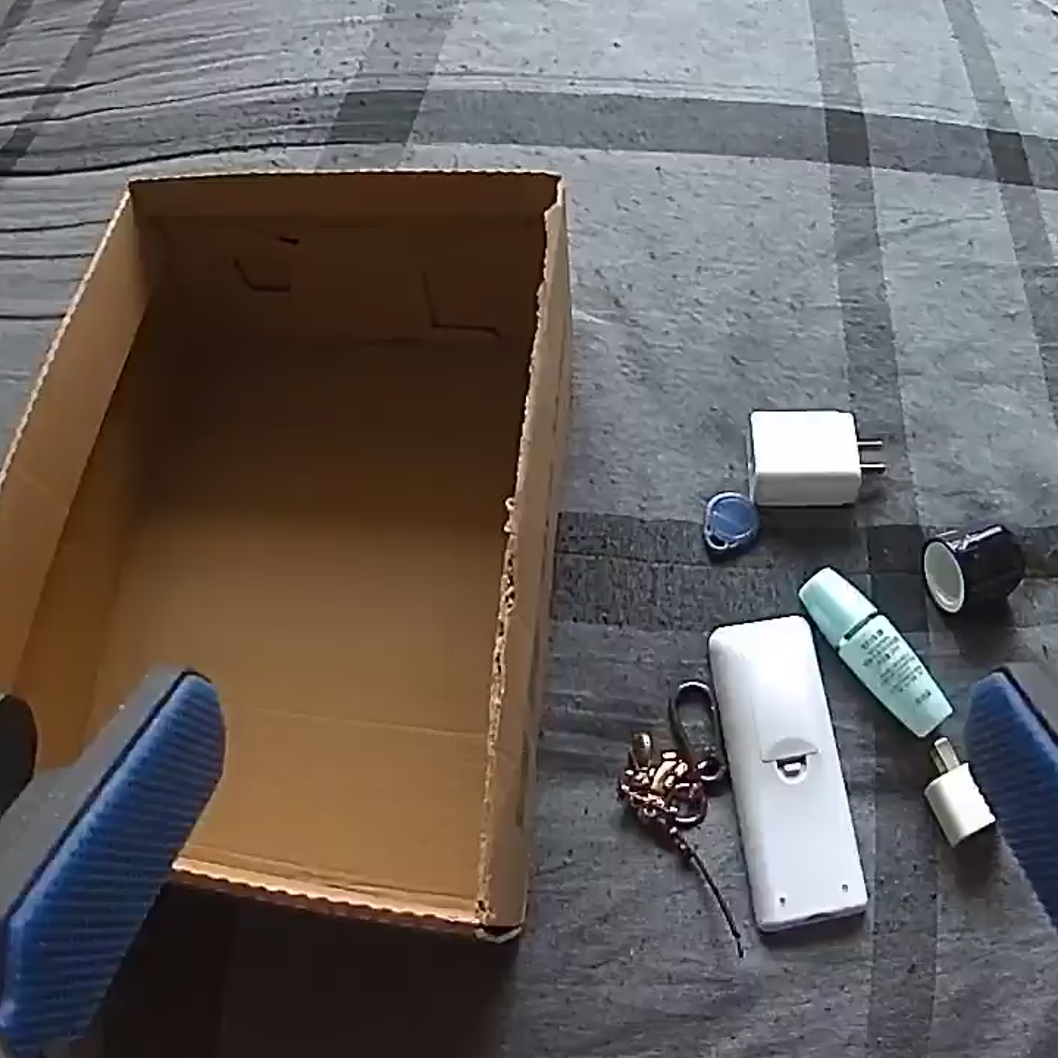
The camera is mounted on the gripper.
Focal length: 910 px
In top-left-origin pixel coordinates, is the y of the white remote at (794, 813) minus the y of the blue tag at (729, 528) positive or negative?
A) negative
B) positive
B) positive
Taking image rows numbered from the top, is the row of the white remote minus the row of the charger negative or positive?
A) negative
B) positive
B) positive
With x increasing rightward, is the step dx from the image centre to the blue tag at (729, 528) positive?
A) yes
B) no
A) yes
If the charger must leave the photo by the nearest side, which way does it travel, left or right?
A) left
B) right
B) right
